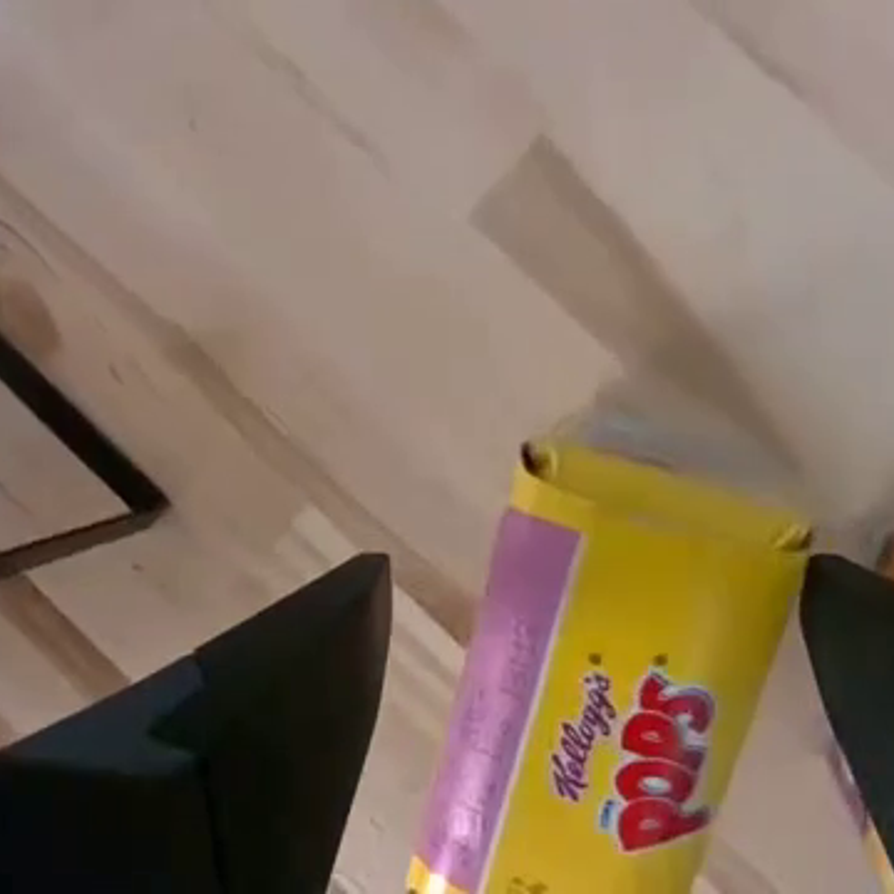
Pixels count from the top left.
Distance and direction, both horizontal and vertical, from the gripper's aim to the yellow cereal box at (x=634, y=684)? Answer: 0.4 cm right, then 1.2 cm down
